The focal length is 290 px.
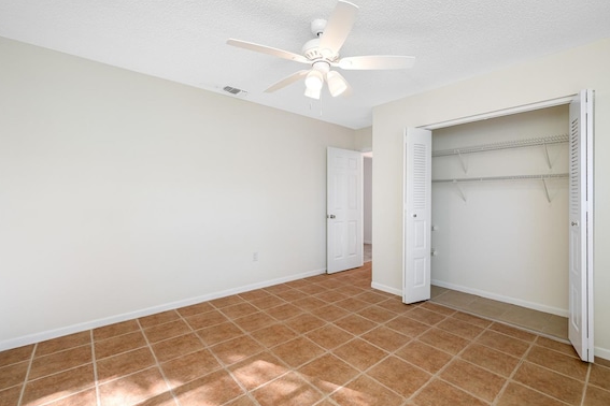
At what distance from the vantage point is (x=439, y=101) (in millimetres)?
3396

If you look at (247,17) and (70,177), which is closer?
(247,17)

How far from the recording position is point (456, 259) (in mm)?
4034

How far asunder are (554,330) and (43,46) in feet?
18.3

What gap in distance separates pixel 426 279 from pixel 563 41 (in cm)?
280

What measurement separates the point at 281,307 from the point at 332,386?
5.08 feet

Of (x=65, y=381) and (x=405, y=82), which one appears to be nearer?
(x=65, y=381)

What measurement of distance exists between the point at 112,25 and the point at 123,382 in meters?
2.75

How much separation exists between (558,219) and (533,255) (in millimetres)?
498

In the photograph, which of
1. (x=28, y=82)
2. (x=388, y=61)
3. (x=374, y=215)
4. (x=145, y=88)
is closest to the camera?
(x=388, y=61)

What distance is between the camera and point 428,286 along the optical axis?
3.68 meters

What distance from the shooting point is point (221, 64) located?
2985 millimetres

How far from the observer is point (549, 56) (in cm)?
257

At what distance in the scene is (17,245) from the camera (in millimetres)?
2693

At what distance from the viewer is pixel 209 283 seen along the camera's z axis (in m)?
3.82

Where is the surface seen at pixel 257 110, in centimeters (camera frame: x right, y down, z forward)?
(-67, -136, 419)

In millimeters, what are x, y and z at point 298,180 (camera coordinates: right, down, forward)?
(-91, -366, 4701)

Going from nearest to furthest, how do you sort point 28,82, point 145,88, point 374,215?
1. point 28,82
2. point 145,88
3. point 374,215

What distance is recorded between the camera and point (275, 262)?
4.47 meters

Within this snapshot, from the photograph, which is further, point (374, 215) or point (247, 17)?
point (374, 215)

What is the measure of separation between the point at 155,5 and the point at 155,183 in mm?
1873

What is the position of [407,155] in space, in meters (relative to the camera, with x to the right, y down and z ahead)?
(1.27, -0.59, 3.47)

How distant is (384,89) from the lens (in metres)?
3.50
